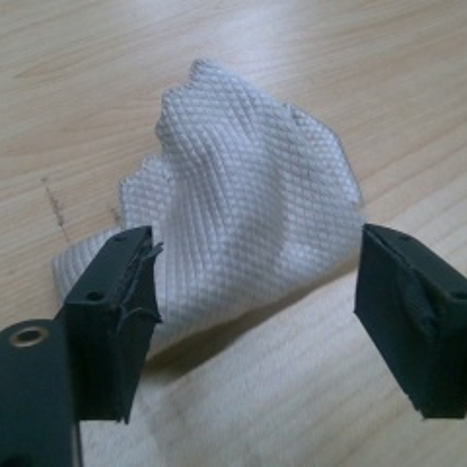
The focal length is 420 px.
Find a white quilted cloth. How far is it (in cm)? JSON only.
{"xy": [246, 193], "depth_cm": 13.7}
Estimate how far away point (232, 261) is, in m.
0.13
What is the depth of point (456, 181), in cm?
17.8
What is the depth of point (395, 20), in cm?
24.5
